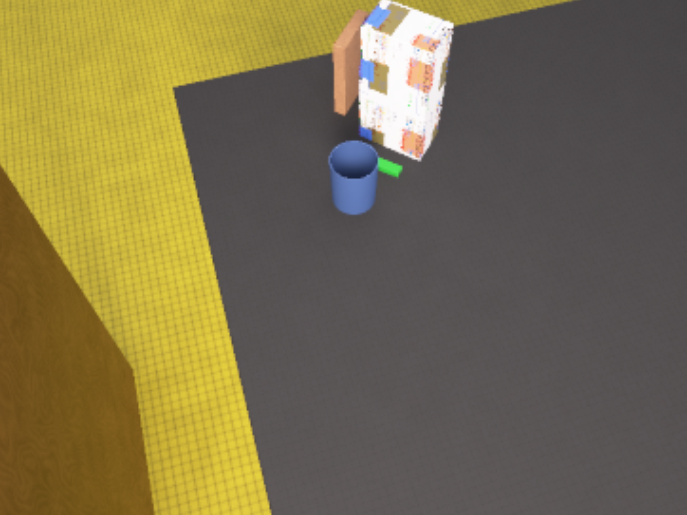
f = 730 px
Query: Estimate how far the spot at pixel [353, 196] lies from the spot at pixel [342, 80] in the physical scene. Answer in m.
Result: 0.157
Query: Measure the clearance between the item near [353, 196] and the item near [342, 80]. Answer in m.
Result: 0.099
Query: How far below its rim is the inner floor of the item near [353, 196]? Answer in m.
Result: 0.066
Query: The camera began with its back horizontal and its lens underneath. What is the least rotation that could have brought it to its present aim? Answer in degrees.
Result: 31
